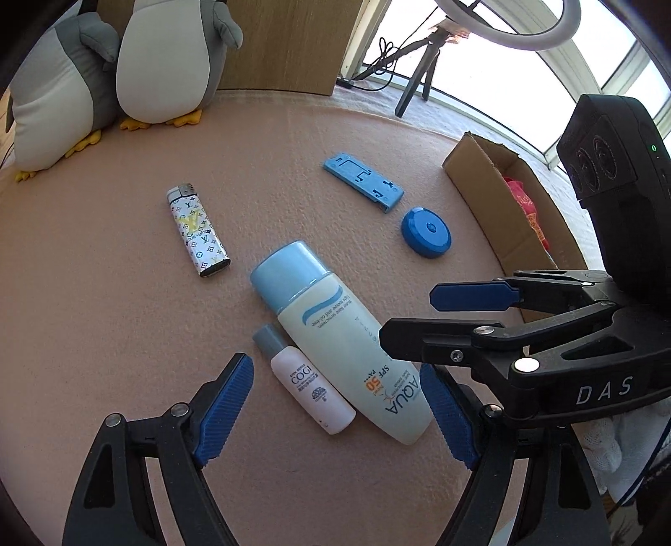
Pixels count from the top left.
Which of the blue round disc or the grey cap at pixel (x=271, y=342) could the wrist camera touch with a longer straight move?
the blue round disc
Suppose the image were accidentally flipped horizontally. Would the small pink bottle at pixel (x=318, y=397) then show up to the right or left of the blue round disc?
right
When swapping the small pink bottle at pixel (x=318, y=397) and the patterned lighter, which object travels toward the left of the frame: the patterned lighter or the small pink bottle at pixel (x=318, y=397)?
the small pink bottle
If the image were mirrored left-to-right, which side would the blue round disc be on relative to the patterned lighter, left or right?
left
When resizing the outline of the grey cap at pixel (x=271, y=342) to match the blue round disc, would a scale factor above 1 be an error?
no
After exchanging the positions of the grey cap at pixel (x=271, y=342) and the blue round disc, would the camera see the blue round disc as the more distant of the two?
no
